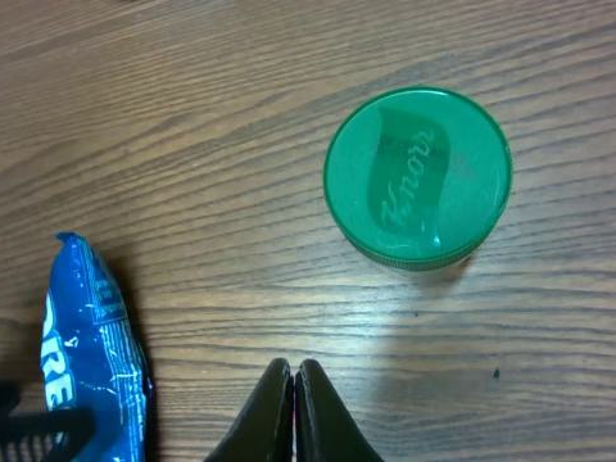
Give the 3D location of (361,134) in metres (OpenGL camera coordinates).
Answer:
(0.020, 0.036, -0.156)

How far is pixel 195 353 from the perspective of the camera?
24.6 cm

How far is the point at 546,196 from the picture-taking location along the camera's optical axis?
21.5 centimetres

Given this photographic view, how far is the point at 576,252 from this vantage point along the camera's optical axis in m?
0.207

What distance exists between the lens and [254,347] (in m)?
0.238

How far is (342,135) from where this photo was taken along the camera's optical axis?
6.23 inches

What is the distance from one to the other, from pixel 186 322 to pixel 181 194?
0.082 metres

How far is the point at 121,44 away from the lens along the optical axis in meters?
0.305

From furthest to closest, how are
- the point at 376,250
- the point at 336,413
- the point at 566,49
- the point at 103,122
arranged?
the point at 103,122 → the point at 566,49 → the point at 376,250 → the point at 336,413

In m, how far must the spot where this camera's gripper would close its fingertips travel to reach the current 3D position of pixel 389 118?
0.102

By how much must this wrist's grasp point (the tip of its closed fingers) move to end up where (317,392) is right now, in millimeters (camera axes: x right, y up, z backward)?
(6, 5, 19)

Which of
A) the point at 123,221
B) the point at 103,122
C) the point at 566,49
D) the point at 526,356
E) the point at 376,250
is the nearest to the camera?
the point at 376,250

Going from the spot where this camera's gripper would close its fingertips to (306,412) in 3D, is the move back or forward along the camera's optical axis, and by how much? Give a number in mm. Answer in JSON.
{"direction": "back", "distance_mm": 23}

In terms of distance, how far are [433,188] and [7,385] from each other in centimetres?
27.5

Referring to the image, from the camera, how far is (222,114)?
0.271 metres

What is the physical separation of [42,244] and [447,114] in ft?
0.922

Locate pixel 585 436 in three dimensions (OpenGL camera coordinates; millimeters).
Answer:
(126, -94, -193)

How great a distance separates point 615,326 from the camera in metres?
0.198

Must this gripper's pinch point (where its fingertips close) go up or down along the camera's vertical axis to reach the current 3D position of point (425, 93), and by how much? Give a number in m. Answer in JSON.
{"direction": "up", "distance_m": 0.085}

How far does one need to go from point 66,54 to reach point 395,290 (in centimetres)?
30.7

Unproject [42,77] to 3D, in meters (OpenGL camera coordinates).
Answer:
(-0.210, 0.122, -0.319)

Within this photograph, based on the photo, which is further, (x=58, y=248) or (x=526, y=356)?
(x=58, y=248)

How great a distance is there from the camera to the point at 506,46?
234 millimetres

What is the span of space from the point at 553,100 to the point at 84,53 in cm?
32.3

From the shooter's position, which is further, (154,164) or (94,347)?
(154,164)

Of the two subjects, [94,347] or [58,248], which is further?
[58,248]

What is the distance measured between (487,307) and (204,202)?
17.3cm
